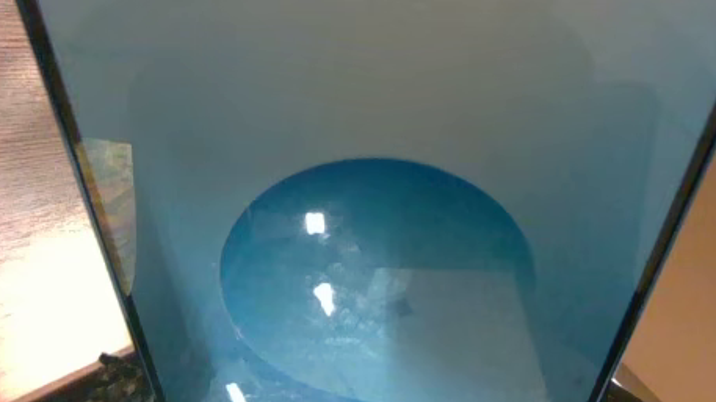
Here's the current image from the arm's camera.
the camera and the spot at [249, 182] less than 3 cm apart? Reply YES or NO.
Answer:
NO
Now find how far the spot at [130, 299] is from the spot at [169, 229]. (Unit: centimeters)
Answer:
1.5
What depth would a depth sensor at the camera report for the spot at [166, 244]? (Unit: centimeters)
Answer:
7.2
The spot at [22, 83] or the spot at [169, 229]: which one is nearer the camera?
Answer:
spot at [169, 229]
Checking: how far is the spot at [130, 299] from my camera right now? (Unit: centimeters)
Answer:
7.7
